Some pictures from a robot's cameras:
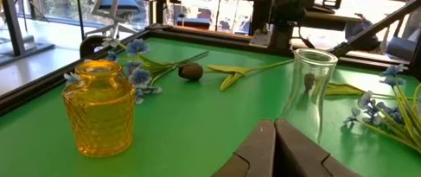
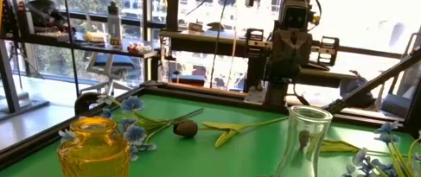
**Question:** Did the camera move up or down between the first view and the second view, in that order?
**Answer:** up

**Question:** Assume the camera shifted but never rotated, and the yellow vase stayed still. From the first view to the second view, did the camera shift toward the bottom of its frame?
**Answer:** no

